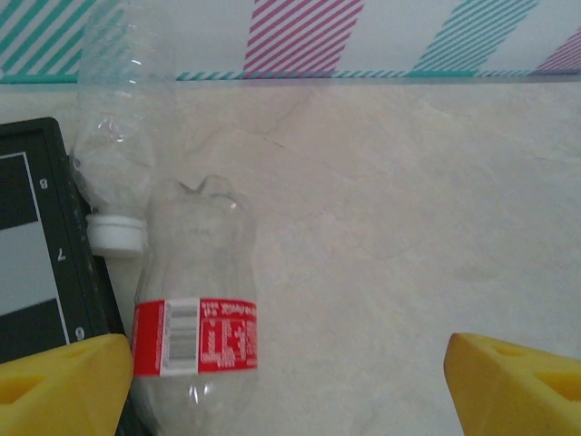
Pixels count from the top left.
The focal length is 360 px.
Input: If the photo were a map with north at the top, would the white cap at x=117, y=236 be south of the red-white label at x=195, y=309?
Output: No
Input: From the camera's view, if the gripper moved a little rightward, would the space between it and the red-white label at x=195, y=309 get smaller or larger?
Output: Larger
